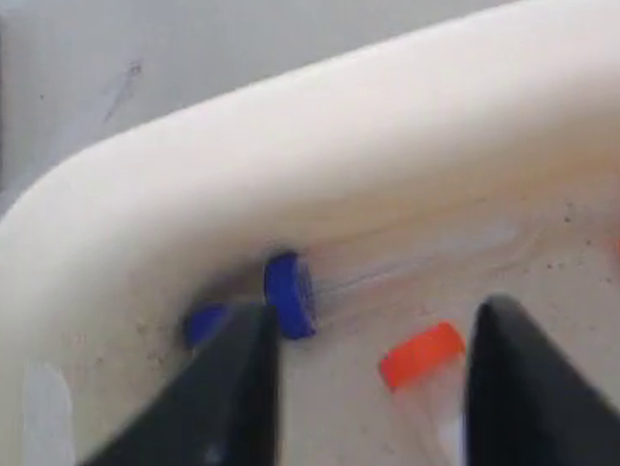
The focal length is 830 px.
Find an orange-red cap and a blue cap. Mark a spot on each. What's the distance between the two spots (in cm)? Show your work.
Orange-red cap: at (436, 346), depth ≈ 34.4 cm
Blue cap: at (288, 287), depth ≈ 35.0 cm
Difference across the image ≈ 6.6 cm
Depth difference = 35.0 - 34.4 = 0.6 cm
Distance = √(difference across the image² + depth difference²) = √(6.6² + 0.6²) = 6.6 cm
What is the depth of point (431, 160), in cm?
30.5
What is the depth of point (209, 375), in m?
0.09
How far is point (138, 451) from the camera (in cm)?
7.7
